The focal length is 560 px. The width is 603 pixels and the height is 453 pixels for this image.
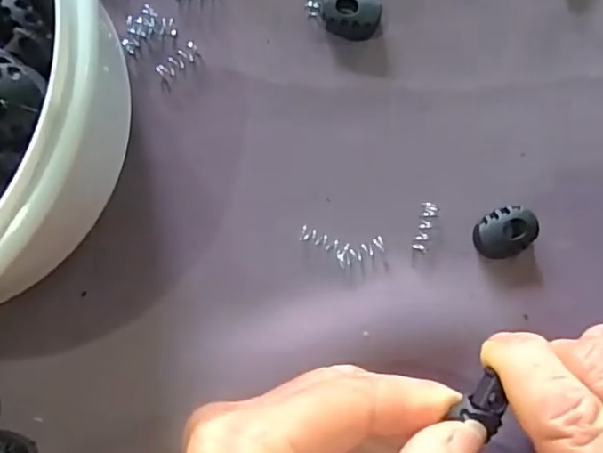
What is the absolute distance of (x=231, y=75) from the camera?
8.38 inches

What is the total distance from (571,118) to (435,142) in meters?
0.05

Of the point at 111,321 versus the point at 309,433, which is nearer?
the point at 309,433

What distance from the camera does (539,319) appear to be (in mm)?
197

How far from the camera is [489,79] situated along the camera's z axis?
0.688 ft

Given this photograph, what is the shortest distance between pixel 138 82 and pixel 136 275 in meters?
0.07

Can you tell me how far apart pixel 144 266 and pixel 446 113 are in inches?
4.96

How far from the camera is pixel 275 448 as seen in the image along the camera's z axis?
0.475 ft

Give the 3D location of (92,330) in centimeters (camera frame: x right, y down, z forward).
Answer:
(-7.6, 3.8, 20.9)

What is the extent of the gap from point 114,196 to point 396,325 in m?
0.11

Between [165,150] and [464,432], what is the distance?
0.14m

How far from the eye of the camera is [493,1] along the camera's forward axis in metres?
0.21

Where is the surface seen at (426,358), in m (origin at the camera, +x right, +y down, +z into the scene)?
(0.044, 0.046, 0.196)

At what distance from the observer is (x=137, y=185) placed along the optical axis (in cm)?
20.8

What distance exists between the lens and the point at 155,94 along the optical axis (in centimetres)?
21.3

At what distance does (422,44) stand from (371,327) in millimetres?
108

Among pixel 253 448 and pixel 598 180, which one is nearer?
pixel 253 448

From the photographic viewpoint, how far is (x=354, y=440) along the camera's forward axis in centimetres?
15.5

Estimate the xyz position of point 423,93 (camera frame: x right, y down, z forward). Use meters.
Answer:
(0.046, -0.051, 0.212)

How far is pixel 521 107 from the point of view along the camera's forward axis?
208 mm

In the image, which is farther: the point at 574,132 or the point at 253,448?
the point at 574,132
